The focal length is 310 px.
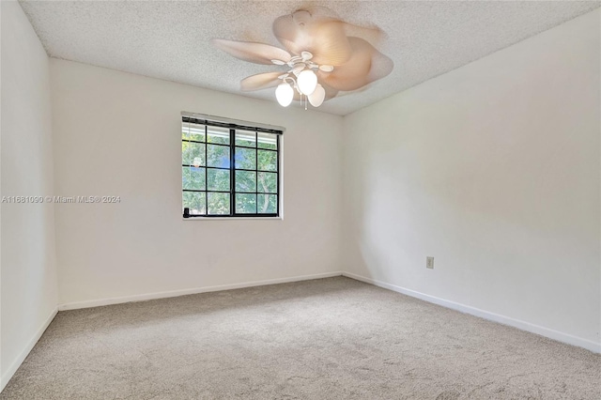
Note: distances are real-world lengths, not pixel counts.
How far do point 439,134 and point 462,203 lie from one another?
76 centimetres

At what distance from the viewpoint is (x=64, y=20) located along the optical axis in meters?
2.33

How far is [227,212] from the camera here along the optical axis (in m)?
3.90

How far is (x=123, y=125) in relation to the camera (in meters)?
3.23

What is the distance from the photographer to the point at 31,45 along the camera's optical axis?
7.86 ft

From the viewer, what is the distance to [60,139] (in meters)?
2.96

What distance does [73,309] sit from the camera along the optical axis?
9.78 ft

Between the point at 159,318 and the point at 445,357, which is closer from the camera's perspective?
the point at 445,357

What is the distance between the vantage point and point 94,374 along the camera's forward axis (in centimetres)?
185

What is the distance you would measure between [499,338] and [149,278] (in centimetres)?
326

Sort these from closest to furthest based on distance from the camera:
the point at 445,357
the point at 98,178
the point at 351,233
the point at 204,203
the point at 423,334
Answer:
1. the point at 445,357
2. the point at 423,334
3. the point at 98,178
4. the point at 204,203
5. the point at 351,233

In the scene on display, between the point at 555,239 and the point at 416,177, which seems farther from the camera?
the point at 416,177

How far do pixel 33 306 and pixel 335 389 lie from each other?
2.19 m

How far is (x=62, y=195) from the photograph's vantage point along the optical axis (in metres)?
2.97

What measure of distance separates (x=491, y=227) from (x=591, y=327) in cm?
94

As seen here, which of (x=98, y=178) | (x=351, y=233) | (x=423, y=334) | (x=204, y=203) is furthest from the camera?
(x=351, y=233)

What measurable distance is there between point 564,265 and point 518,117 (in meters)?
1.21

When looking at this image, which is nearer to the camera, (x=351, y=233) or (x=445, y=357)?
(x=445, y=357)

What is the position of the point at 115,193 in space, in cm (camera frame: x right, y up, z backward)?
(-187, 6, -319)

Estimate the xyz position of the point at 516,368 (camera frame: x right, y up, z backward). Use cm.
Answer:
(133, -104, -193)

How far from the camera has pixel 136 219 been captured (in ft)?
10.8

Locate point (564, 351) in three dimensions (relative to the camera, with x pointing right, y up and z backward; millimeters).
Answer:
(1816, -1042, -2158)

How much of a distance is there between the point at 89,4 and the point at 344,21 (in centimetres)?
176
